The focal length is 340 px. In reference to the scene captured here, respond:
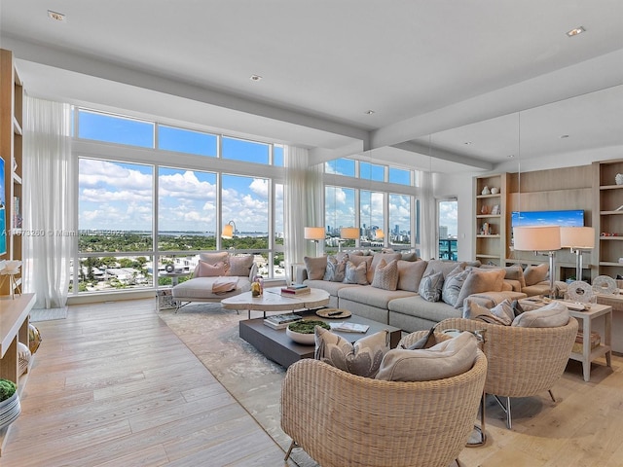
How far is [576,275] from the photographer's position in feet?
12.2

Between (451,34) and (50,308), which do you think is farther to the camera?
(50,308)

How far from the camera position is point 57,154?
521cm

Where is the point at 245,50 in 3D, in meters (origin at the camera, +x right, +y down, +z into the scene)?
(-0.69, -1.92, 3.59)

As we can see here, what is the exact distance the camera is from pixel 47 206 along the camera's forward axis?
517cm

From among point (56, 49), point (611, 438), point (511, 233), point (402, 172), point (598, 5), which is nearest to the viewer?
point (611, 438)

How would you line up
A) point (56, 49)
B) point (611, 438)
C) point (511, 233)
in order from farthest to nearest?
point (511, 233)
point (56, 49)
point (611, 438)

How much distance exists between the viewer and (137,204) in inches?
243

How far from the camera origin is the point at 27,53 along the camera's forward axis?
348 cm

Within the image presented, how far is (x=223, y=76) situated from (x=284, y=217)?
3721mm

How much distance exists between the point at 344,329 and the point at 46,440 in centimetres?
214

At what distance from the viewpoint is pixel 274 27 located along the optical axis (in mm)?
3197

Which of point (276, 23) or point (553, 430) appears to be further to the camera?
point (276, 23)

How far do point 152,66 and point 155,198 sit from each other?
2.81 m

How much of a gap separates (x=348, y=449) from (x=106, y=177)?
6.03 m

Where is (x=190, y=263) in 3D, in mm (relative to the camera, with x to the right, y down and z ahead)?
(-2334, 572, 6625)

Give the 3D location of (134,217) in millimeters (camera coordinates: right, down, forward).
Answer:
(-3149, -286, 6133)

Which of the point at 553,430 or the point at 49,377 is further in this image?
the point at 49,377

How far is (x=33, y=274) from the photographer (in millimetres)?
5090

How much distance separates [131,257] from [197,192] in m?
1.67

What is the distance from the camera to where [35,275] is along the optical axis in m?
5.10

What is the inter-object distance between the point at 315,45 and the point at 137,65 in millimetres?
2098

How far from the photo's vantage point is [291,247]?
7.62 meters
